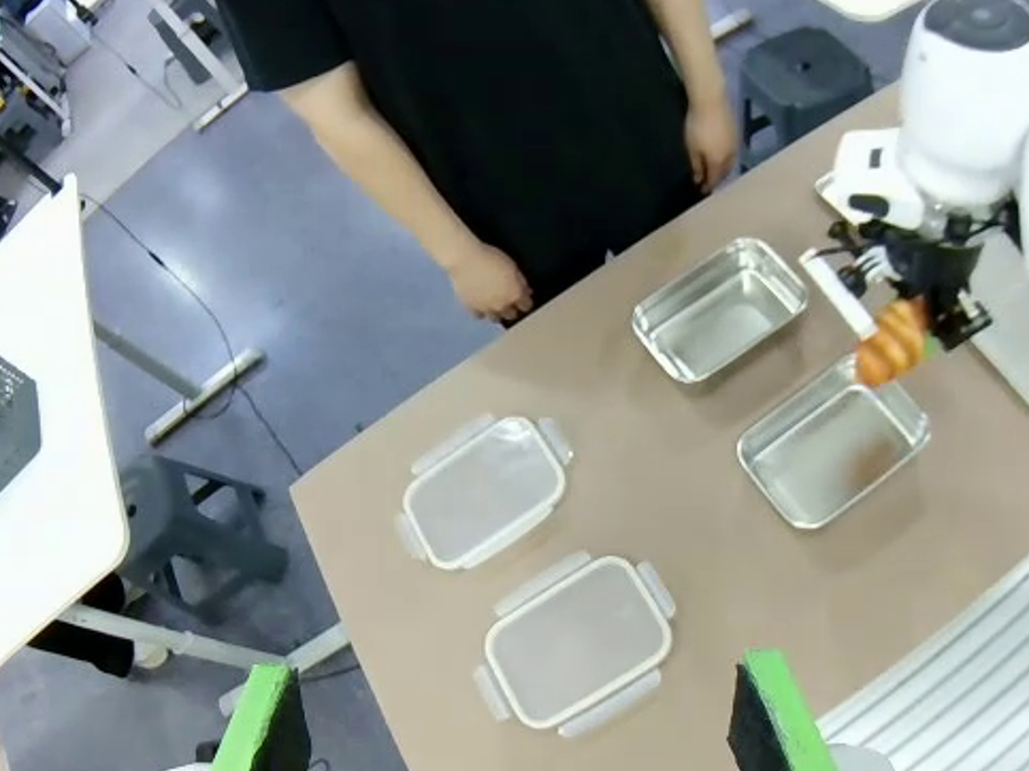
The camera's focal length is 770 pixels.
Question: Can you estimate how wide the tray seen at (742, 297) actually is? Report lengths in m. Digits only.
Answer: 0.113

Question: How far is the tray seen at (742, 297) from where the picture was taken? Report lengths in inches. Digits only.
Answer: 35.1

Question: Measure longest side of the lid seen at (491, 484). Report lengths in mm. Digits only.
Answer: 224

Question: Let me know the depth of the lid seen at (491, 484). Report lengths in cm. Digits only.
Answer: 91.2

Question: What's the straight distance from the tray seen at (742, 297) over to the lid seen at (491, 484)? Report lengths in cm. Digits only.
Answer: 37.7

